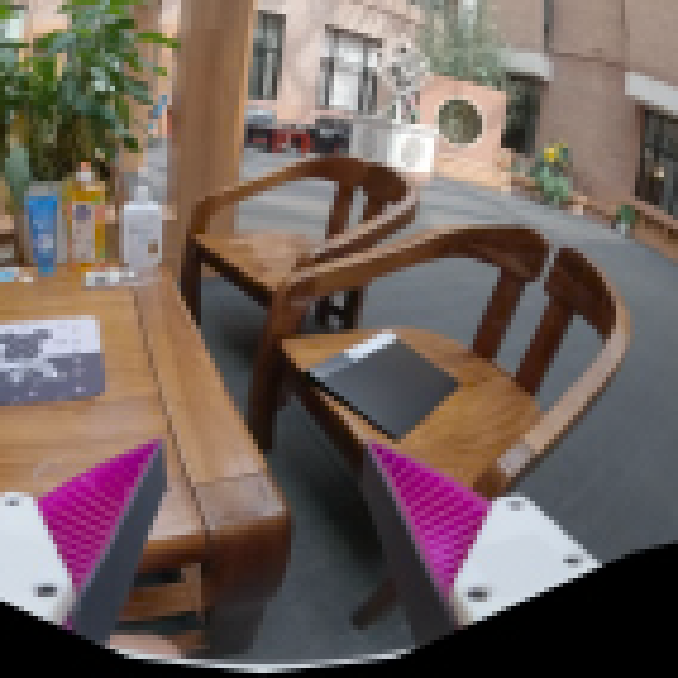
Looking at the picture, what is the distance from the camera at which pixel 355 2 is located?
567.0 cm

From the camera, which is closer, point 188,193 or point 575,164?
point 188,193

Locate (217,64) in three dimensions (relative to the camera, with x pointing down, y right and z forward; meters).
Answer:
(-1.195, -0.489, 1.480)

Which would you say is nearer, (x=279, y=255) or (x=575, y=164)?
(x=279, y=255)

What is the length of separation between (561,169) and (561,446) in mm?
7545

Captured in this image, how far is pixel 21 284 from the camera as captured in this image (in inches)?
24.44

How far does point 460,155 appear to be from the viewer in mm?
7182

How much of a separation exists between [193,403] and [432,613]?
0.452 m

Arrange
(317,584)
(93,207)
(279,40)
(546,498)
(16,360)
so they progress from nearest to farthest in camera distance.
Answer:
(16,360) → (93,207) → (317,584) → (546,498) → (279,40)

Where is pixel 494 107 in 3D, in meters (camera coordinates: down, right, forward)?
(-4.571, 3.434, 7.232)

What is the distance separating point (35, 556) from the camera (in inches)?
2.62

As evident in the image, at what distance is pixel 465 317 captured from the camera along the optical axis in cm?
233.4

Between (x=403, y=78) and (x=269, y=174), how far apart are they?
490.6 cm

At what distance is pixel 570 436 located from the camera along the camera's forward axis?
4.870 feet

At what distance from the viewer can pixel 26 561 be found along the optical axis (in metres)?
0.063

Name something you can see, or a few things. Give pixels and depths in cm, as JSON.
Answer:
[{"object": "patterned mat", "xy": [21, 360], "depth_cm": 45.4}]

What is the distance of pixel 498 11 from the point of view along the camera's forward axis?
6.259 m

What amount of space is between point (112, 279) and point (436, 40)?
867.3 centimetres
